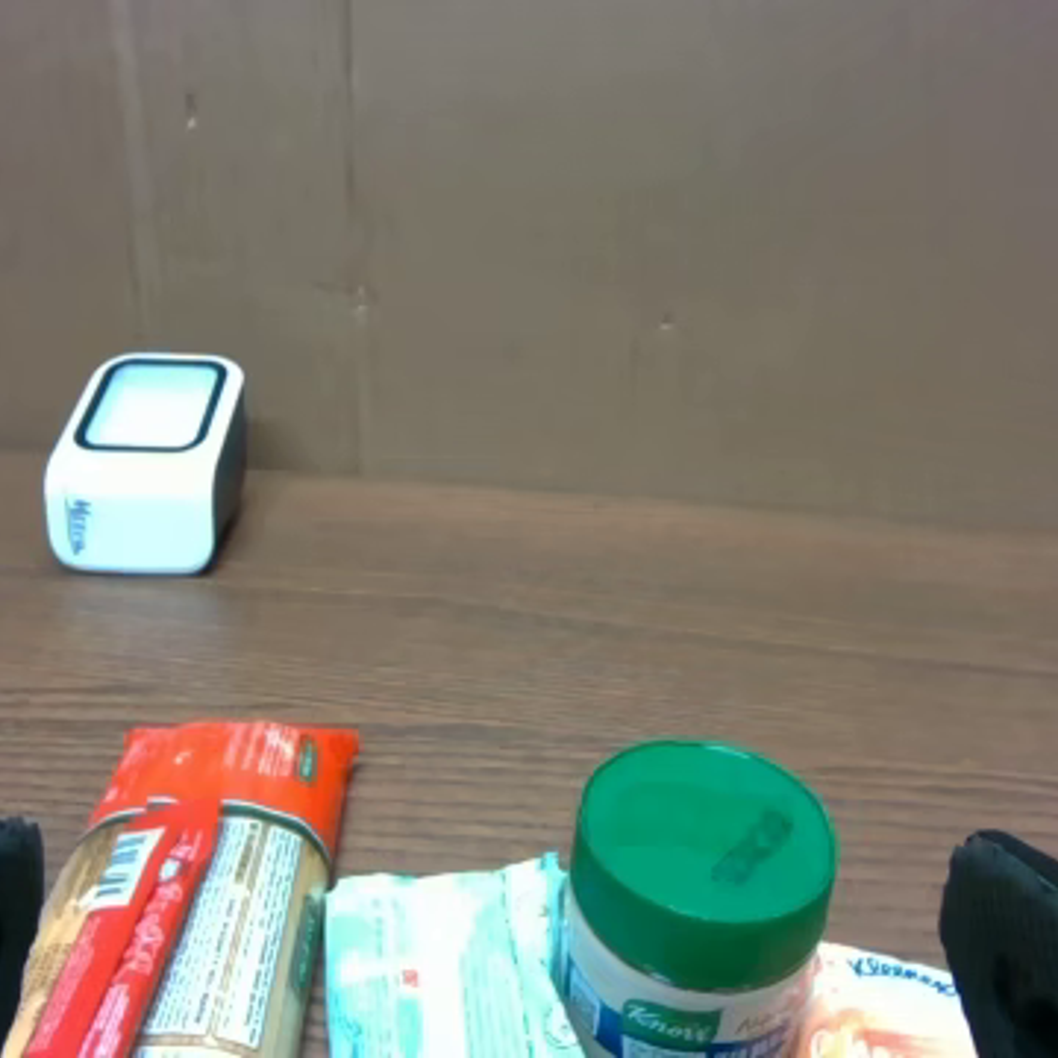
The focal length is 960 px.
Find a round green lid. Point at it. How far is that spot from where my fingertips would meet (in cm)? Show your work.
Where the fingertips would meet: at (489, 875), depth ~ 9.5 cm
Round green lid: at (706, 850), depth ~ 23.2 cm
Ahead = object depth - fingertip depth = 23.2 - 9.5 = 13.7 cm
Right of the fingertips ~ 5.3 cm
Down from the fingertips ~ 4.5 cm
Straight-line distance = sqrt(ahead**2 + right**2 + down**2) = sqrt(13.7**2 + 5.3**2 + 4.5**2) = 15.4 cm
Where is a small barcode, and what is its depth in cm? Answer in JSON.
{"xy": [136, 841], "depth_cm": 28.8}
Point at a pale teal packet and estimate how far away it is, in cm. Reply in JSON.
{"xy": [436, 941], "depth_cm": 27.7}
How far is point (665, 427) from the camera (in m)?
0.603
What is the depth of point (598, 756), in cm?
39.0
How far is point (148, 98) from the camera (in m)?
0.569
